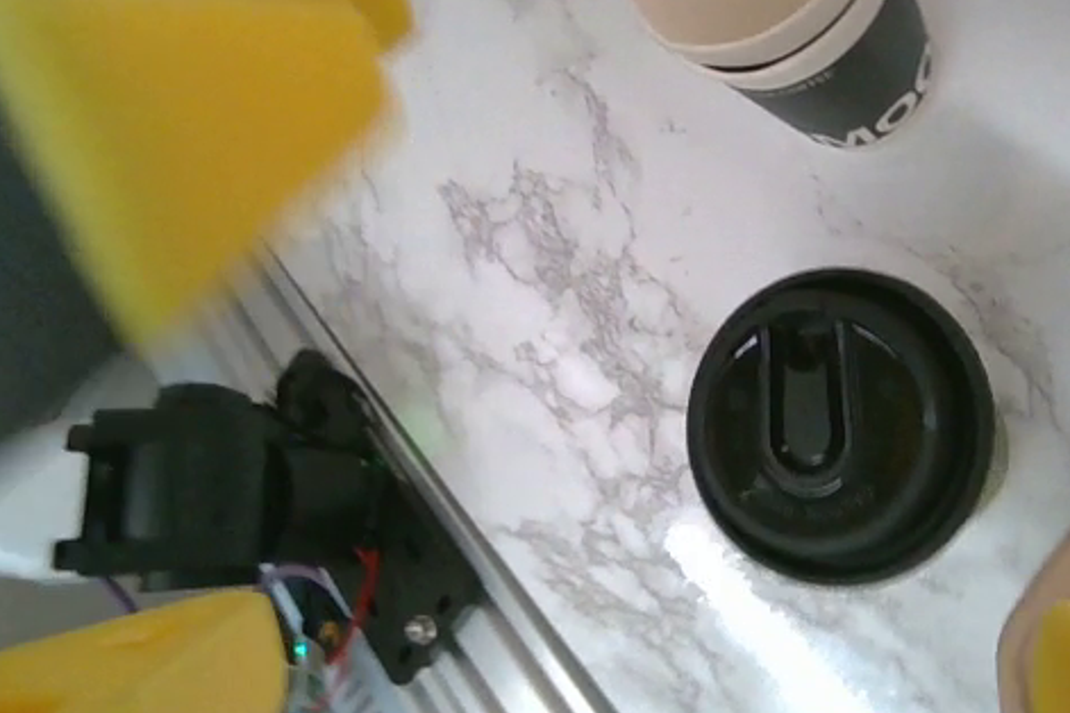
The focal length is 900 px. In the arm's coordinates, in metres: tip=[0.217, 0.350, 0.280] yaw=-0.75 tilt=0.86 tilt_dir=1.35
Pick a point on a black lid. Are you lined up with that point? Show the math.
Black lid: pixel (841, 412)
Going straight down, the gripper lands at: (1041, 582)
Gap right in the picture ≈ -0.027 m
Gap up in the picture ≈ 0.046 m
Picture right, in the arm's axes = (cos(yaw), sin(yaw)) = (cos(-0.75), sin(-0.75)) = (0.732, -0.682)
Picture up, in the arm's axes = (-sin(yaw), cos(yaw)) = (0.682, 0.732)
Move = gap right × picture right + gap up × picture up = -0.027 × (0.732, -0.682) + 0.046 × (0.682, 0.732) = (0.012, 0.052) m
Target = tip + move = (0.217, 0.350) + (0.012, 0.052) = (0.229, 0.402) m
Length of the move = √(0.012² + 0.052²) = 0.053 m
Lined up (within 0.02 m)? 0.053 ≥ 0.02, so no
